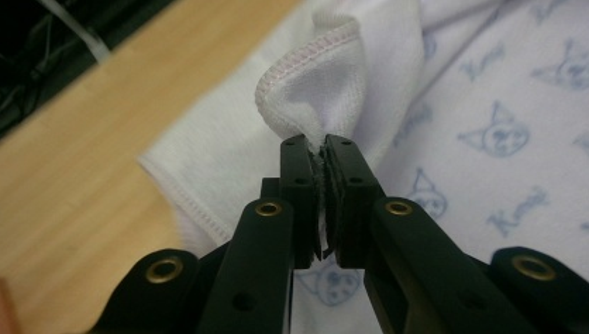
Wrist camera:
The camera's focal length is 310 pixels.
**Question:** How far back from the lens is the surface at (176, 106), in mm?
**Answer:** 215 millimeters.

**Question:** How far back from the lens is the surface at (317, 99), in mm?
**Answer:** 118 millimeters.

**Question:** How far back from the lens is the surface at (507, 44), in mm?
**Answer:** 168 millimeters.

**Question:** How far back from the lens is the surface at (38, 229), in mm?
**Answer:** 197 millimeters.

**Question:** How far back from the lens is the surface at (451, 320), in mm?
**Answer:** 45 millimeters.

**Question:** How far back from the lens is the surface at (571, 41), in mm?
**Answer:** 163 millimeters.

